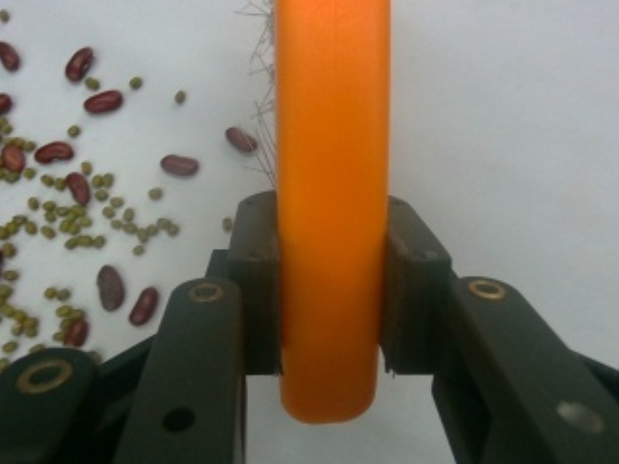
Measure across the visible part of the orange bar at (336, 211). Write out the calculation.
Physical span ≈ 1.9 cm
Edge pixels: (279, 211), (385, 211)
Span in pixels = 385 - 279 = 106 px
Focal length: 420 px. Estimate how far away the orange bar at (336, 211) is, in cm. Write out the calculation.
Depth = focal length × physical span / span in pixels = 420 × 1.9 / 106 = 7.5 cm
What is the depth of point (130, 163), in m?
0.177
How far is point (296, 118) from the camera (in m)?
0.071
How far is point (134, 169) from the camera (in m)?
0.177
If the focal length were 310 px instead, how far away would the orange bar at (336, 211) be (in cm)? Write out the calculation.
Depth = focal length × physical span / span in pixels = 310 × 1.9 / 106 = 5.6 cm
